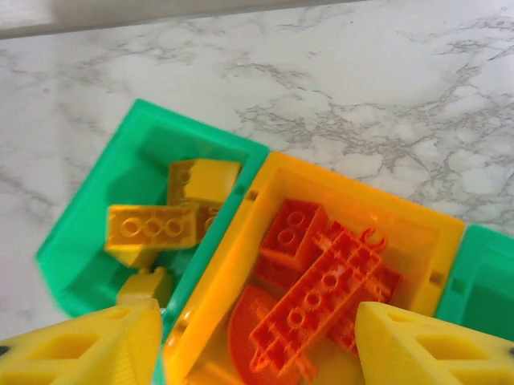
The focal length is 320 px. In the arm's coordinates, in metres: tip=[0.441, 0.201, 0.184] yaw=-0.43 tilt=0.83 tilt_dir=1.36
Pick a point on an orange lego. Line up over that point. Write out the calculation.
Orange lego: at (287, 245)
Spot straight below the gripper: (300, 318)
Offset right in the picture ≈ -0.007 m
Offset up in the picture ≈ 0.047 m
Picture right, in the arm's axes = (cos(yaw), sin(yaw)) = (cos(-0.43), sin(-0.43)) = (0.909, -0.417)
Picture up, in the arm's axes = (-sin(yaw), cos(yaw)) = (0.417, 0.909)
Move = offset right · picture right + offset up · picture up = -0.007 · (0.909, -0.417) + 0.047 · (0.417, 0.909) = (0.013, 0.046) m
Goal = tip + move = (0.441, 0.201) + (0.013, 0.046) = (0.454, 0.247) m
Length of the move = √(0.013² + 0.046²) = 0.048 m
Already lined up (within 0.02 m)? 0.048 ≥ 0.02, so no
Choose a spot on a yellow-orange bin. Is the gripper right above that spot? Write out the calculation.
Yellow-orange bin: at (423, 237)
Spot straight below the gripper: (300, 318)
Offset right in the picture ≈ 0.074 m
Offset up in the picture ≈ 0.044 m
Picture right, in the arm's axes = (cos(yaw), sin(yaw)) = (cos(-0.43), sin(-0.43)) = (0.909, -0.417)
Picture up, in the arm's axes = (-sin(yaw), cos(yaw)) = (0.417, 0.909)
Move = offset right · picture right + offset up · picture up = 0.074 · (0.909, -0.417) + 0.044 · (0.417, 0.909) = (0.086, 0.009) m
Goal = tip + move = (0.441, 0.201) + (0.086, 0.009) = (0.527, 0.210) m
Length of the move = √(0.086² + 0.009²) = 0.086 m
Lined up (within 0.02 m)? 0.086 ≥ 0.02, so no
